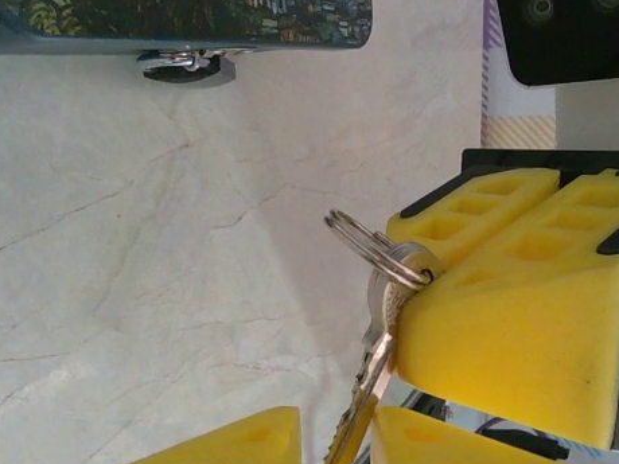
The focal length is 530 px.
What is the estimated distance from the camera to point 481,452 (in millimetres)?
71

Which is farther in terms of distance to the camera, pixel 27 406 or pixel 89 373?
pixel 89 373

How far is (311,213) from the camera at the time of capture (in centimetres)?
35.0

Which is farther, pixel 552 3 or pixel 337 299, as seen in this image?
pixel 337 299

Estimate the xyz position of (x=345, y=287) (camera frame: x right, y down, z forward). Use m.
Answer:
(0.027, 0.042, 0.398)

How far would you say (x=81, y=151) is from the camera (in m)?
0.210

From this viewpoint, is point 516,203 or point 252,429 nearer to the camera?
point 252,429

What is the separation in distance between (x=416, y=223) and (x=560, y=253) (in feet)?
0.111

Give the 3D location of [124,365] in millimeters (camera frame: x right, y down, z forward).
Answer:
(-82, 59, 238)

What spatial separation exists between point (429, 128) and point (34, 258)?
0.393m

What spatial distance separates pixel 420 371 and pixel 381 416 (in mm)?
10

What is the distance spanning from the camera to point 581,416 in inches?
3.28

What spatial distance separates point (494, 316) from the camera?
0.084 metres

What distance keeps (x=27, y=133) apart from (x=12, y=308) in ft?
0.208

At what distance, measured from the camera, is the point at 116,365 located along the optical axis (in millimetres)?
234

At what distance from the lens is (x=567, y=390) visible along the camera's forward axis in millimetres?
83

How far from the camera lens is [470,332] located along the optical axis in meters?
0.085

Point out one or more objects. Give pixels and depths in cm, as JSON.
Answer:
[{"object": "key", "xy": [369, 367], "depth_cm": 9.0}]
